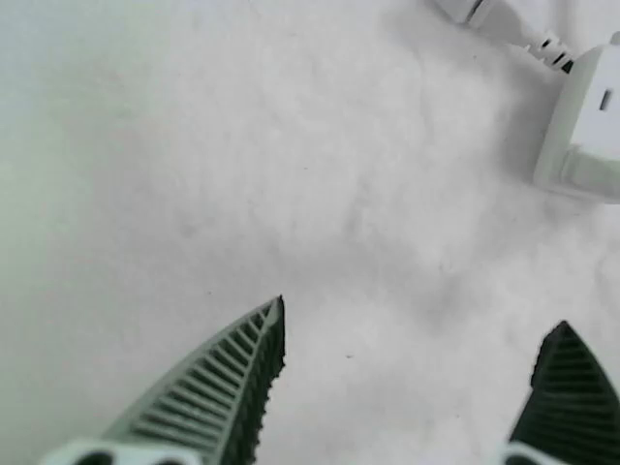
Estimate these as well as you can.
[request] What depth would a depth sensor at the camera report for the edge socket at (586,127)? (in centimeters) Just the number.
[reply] 14.3
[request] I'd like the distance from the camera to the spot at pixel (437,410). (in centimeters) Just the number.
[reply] 16.1
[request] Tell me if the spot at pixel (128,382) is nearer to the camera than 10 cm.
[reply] Nope.
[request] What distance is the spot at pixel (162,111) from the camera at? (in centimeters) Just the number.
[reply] 18.6
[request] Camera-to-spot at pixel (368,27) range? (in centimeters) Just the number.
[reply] 17.9
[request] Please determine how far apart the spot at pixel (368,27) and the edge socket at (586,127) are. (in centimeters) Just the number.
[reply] 9.0
